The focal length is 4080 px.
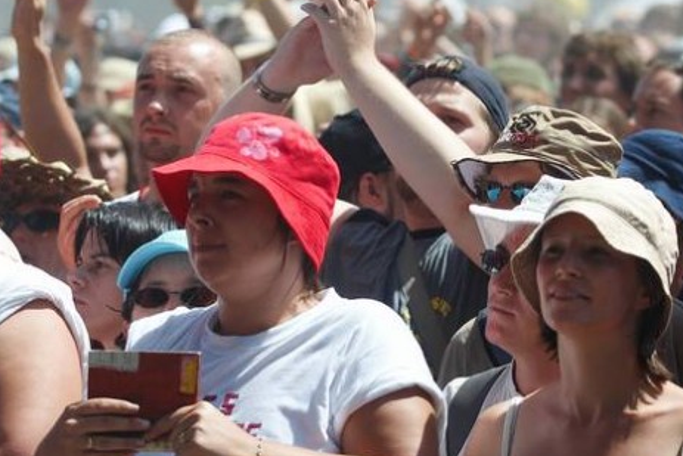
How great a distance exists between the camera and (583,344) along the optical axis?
8141mm

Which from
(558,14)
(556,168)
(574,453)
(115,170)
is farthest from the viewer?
(558,14)

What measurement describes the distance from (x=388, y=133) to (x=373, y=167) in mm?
2274

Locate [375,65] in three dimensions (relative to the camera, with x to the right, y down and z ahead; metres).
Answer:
(0.09, -0.41, 10.27)

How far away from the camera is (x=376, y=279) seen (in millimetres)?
11034

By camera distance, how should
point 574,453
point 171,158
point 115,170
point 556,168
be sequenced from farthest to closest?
point 115,170 > point 171,158 > point 556,168 > point 574,453

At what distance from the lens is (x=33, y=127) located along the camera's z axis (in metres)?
13.9

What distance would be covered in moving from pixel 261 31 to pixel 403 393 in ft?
38.4

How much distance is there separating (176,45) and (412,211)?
2.67 meters

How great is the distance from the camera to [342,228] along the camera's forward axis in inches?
449

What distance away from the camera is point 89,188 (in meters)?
12.9

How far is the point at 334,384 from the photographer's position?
842 centimetres

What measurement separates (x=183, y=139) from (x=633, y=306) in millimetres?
5500

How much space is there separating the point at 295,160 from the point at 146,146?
464 cm

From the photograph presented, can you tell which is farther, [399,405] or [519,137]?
[519,137]

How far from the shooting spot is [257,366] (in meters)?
8.54

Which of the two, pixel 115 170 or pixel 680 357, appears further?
pixel 115 170

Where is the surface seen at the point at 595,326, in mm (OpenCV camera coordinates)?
(502, 196, 8078)

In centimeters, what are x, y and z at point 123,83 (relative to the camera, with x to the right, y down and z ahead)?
(-119, -79, 2224)

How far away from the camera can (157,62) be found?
13688 millimetres

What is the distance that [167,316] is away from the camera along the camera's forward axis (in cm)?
921

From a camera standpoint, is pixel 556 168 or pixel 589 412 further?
pixel 556 168

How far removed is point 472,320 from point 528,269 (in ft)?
4.61
